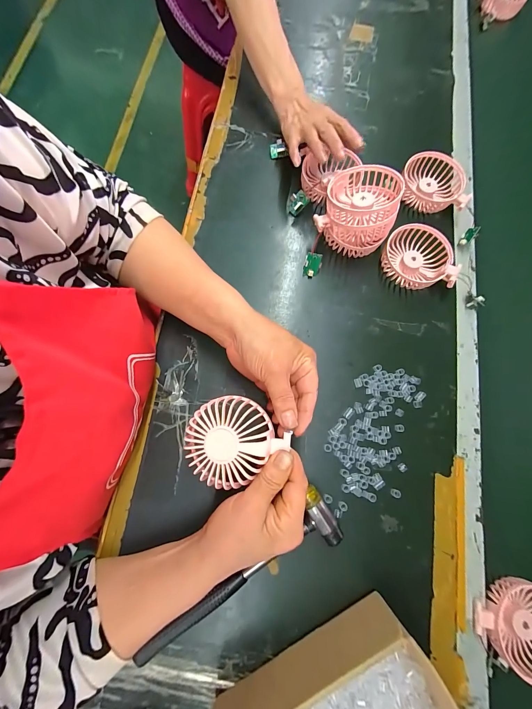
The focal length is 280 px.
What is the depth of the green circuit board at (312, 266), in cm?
39.4
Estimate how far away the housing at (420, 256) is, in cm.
39.1
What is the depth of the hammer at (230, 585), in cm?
29.7
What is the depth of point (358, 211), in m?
0.336
